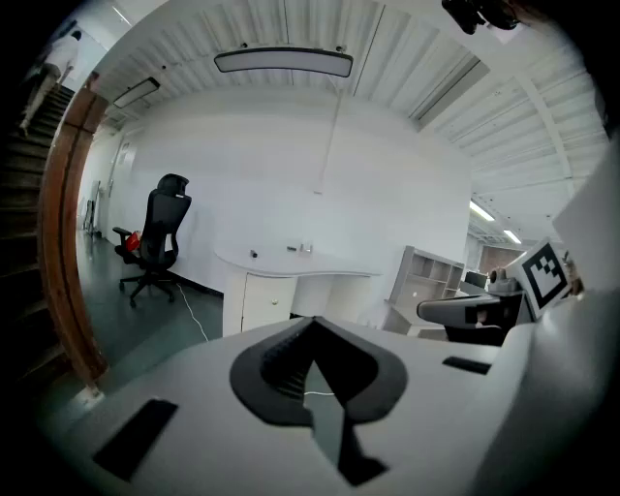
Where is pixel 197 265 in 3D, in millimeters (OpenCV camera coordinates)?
(-1217, 196, 1331)

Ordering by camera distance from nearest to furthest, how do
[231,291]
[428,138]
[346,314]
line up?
[231,291], [346,314], [428,138]

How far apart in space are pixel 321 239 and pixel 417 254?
93.5cm

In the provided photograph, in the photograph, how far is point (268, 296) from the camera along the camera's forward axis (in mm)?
614

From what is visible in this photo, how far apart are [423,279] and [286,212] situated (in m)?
1.598

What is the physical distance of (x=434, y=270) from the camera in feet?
4.248

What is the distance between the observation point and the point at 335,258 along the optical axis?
1.230 metres

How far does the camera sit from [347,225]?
129.5 cm

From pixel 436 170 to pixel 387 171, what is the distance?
67.0 centimetres

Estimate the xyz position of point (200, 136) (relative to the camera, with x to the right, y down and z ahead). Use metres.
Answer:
(-1.249, -1.263, 1.169)

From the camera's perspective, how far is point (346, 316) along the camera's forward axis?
105.2 centimetres

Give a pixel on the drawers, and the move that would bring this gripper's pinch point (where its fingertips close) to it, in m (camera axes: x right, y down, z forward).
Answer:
(259,296), offset (-0.233, 0.162, 0.491)

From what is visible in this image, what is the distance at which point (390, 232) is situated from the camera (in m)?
1.306

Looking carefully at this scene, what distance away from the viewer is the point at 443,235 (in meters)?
1.315

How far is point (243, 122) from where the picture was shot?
46.18 inches

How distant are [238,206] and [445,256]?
7.501 ft

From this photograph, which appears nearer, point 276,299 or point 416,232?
point 276,299

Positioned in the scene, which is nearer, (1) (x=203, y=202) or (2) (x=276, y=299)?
(2) (x=276, y=299)
